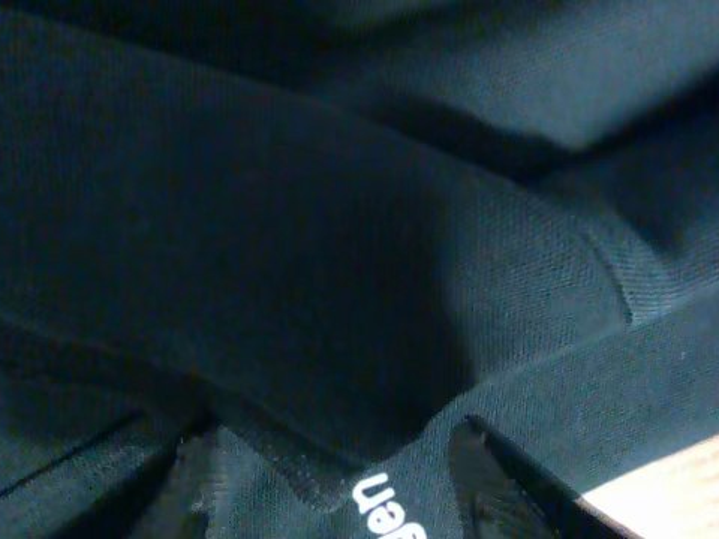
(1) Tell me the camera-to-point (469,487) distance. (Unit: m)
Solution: 0.086 m.
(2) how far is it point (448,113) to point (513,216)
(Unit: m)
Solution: 0.025 m.
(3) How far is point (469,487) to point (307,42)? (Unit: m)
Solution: 0.087 m.
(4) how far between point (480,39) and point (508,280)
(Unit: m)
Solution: 0.049 m.
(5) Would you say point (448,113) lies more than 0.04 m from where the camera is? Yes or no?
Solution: Yes.
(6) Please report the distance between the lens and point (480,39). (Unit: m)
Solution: 0.097 m.
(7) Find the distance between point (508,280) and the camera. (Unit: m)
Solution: 0.101 m.
